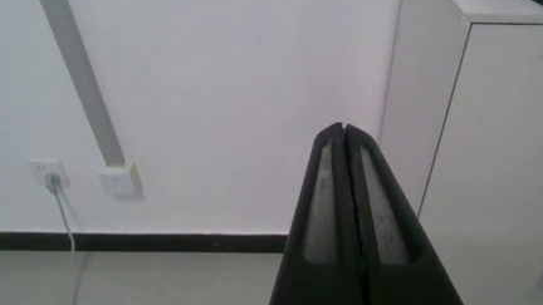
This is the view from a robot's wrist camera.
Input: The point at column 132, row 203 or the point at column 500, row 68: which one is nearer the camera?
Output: The point at column 500, row 68, by the look of it.
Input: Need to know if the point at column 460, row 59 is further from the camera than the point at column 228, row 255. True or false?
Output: false
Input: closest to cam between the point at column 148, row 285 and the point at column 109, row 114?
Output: The point at column 109, row 114, I think.
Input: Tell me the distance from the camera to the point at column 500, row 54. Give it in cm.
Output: I'd estimate 40.6 cm.
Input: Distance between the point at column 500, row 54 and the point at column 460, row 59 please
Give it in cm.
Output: About 4.2 cm, straight-line.
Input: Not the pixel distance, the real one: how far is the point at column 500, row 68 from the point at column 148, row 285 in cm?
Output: It's about 94.4 cm.
